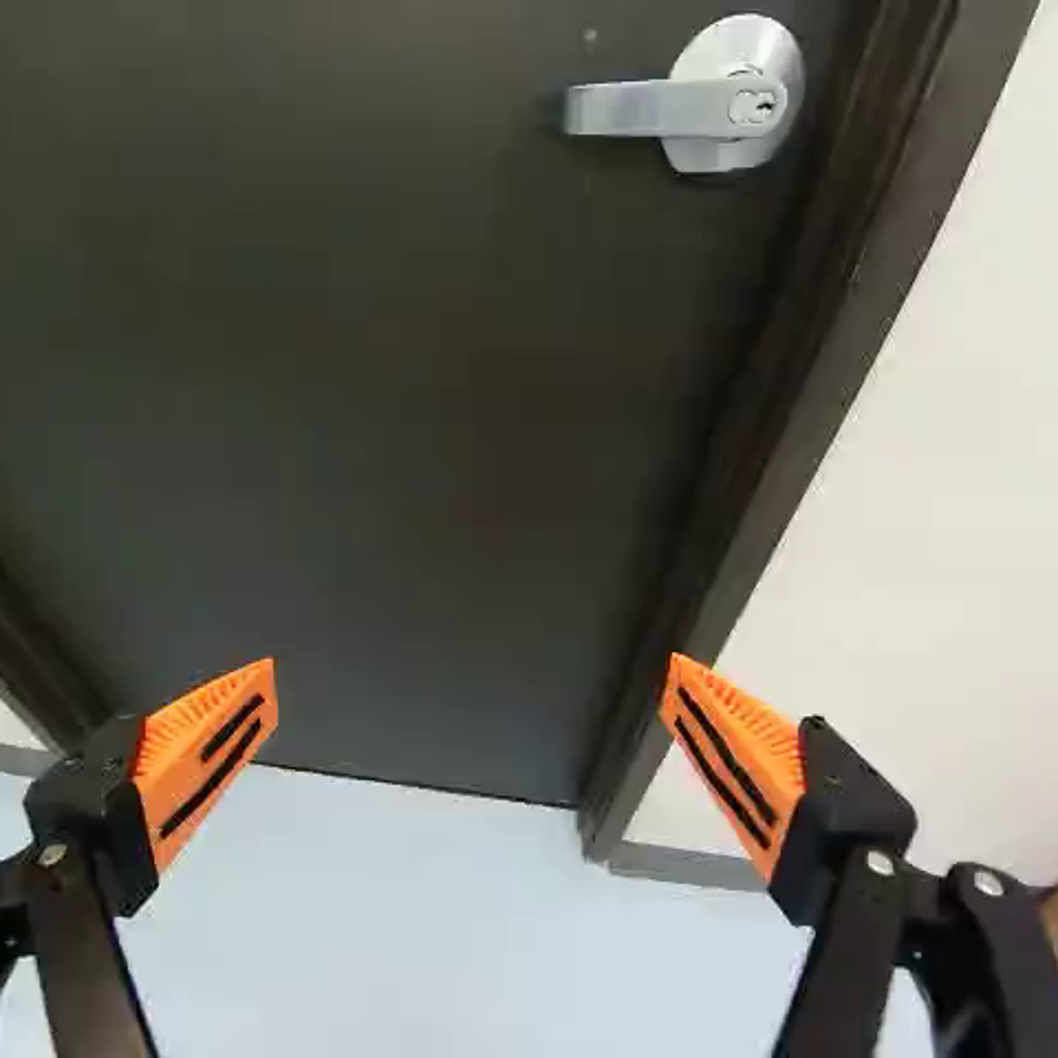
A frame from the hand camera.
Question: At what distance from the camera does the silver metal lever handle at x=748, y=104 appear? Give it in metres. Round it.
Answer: 0.28 m.

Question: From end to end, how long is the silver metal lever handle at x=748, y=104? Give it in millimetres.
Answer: 123 mm.

